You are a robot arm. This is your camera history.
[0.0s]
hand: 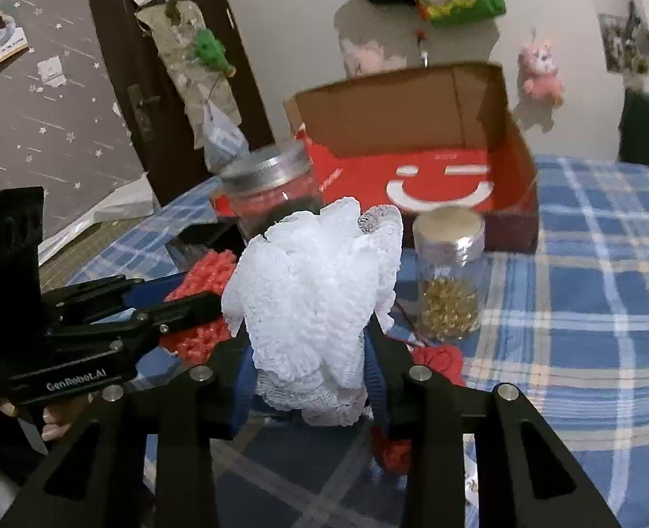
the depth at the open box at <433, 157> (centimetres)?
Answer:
41.3 cm.
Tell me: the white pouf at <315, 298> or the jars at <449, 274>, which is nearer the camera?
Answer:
The white pouf.
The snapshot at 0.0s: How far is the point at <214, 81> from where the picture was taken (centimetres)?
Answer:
115.0 cm.
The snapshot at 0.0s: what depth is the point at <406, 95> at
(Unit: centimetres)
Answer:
39.5 cm.
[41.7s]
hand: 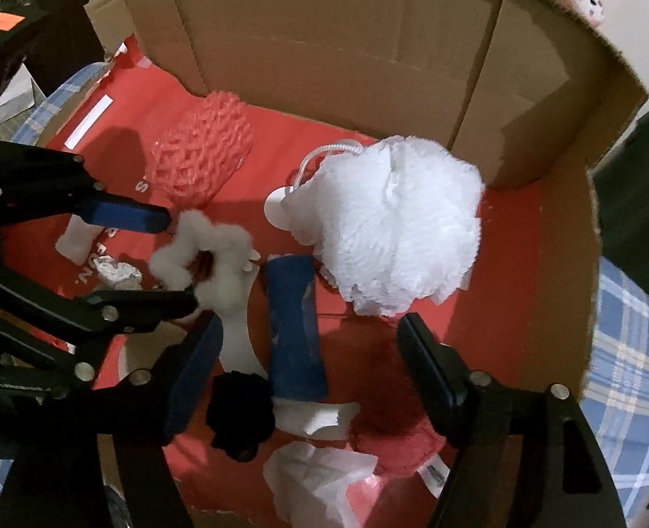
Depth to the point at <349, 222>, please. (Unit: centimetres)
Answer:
11.8 cm.
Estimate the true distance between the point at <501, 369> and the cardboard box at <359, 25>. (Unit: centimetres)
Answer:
19.5 cm.
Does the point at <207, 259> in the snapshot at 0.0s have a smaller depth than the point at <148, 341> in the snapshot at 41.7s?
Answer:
No.
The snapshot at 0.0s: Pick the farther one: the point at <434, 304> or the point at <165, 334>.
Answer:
The point at <434, 304>.
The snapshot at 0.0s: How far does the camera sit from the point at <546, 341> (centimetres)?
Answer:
14.5 cm.
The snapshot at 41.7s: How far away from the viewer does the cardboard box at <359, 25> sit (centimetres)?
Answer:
12.5 cm.
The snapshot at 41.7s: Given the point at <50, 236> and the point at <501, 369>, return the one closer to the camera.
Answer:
The point at <501, 369>.
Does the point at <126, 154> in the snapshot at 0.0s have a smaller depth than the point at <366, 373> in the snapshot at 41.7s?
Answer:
No.
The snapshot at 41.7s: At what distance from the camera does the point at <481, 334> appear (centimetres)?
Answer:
14.8 cm.
